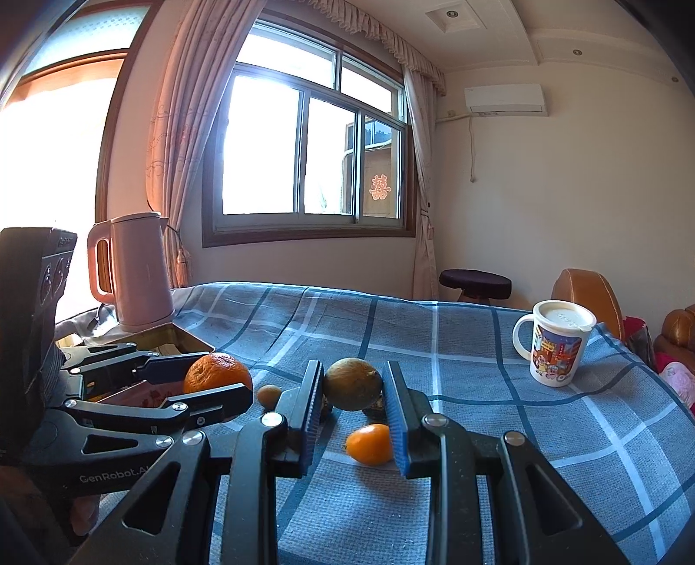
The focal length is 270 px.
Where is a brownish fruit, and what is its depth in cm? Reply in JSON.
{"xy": [353, 383], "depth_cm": 11.1}
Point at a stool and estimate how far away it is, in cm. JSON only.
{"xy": [478, 285], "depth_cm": 183.1}
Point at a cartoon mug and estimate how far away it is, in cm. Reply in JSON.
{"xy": [563, 326], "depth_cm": 24.7}
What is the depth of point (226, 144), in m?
1.096
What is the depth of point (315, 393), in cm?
9.7
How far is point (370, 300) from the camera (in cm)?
45.8
